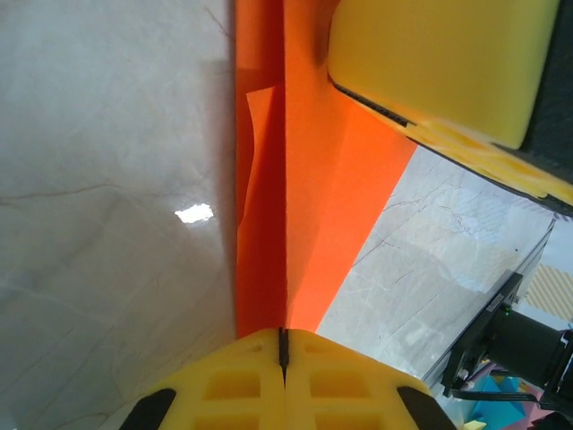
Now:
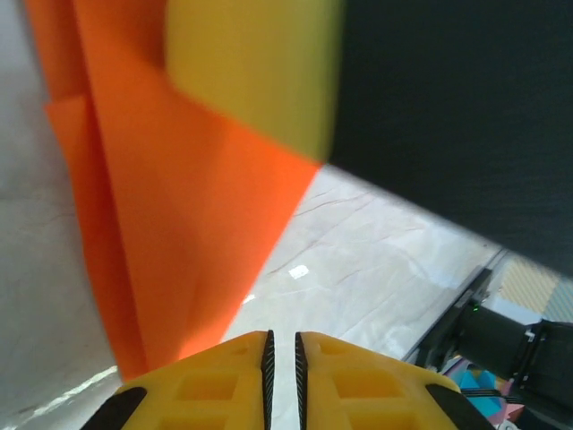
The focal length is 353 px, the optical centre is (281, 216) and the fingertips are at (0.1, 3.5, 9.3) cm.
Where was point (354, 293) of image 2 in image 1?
[407, 293]
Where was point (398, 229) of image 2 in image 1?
[449, 231]
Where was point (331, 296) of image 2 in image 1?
[388, 295]
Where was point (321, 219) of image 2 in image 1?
[389, 220]
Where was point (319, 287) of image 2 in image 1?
[379, 286]
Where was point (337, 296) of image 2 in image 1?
[392, 296]
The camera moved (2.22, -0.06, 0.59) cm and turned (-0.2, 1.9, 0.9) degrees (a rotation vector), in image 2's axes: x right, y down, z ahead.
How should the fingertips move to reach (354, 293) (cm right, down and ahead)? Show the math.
In image 1: (407, 293)
Lens distortion: small
Corrected for the turn = (407, 293) rotated by (0.2, -1.9, -0.9) degrees = (395, 289)
Shift in x = 395 - 354 = 41 px
Pixels from centre = 395 - 281 = 114 px
Depth = (focal length · move right - pixels from centre · move ahead) / shift = (353 · 2.22 - 114 · 0.59) / 41 = (783.66 - 67.26) / 41 = 716.4 / 41 = 17.5 cm
Right of the camera = (x - centre x) · depth / focal length = (354 - 281) · 17.5 / 353 = 3.6 cm
Down from the camera = (y - centre y) · depth / focal length = (293 - 216) · 17.5 / 353 = 3.8 cm
From the fingertips = (right, down, depth) - fingertips = (3.6, 3.8, 17.5) - (0.1, 3.5, 9.3) = (3.5, 0.3, 8.2) cm
Between the fingers? no
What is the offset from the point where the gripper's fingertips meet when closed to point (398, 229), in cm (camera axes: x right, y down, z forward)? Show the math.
In image 1: (449, 231)
Lens distortion: small
Corrected for the turn = (449, 231) rotated by (0.2, -1.9, -0.9) degrees = (435, 227)
Shift in x = 435 - 398 = 37 px
Pixels from centre = 435 - 281 = 154 px
Depth = (focal length · move right - pixels from centre · move ahead) / shift = (353 · 2.22 - 154 · 0.59) / 37 = (783.66 - 90.86) / 37 = 692.8 / 37 = 18.7 cm
Right of the camera = (x - centre x) · depth / focal length = (398 - 281) · 18.7 / 353 = 6.2 cm
Down from the camera = (y - centre y) · depth / focal length = (229 - 216) · 18.7 / 353 = 0.7 cm
From the fingertips = (right, down, depth) - fingertips = (6.2, 0.7, 18.7) - (0.1, 3.5, 9.3) = (6.1, -2.8, 9.4) cm
Between the fingers? no
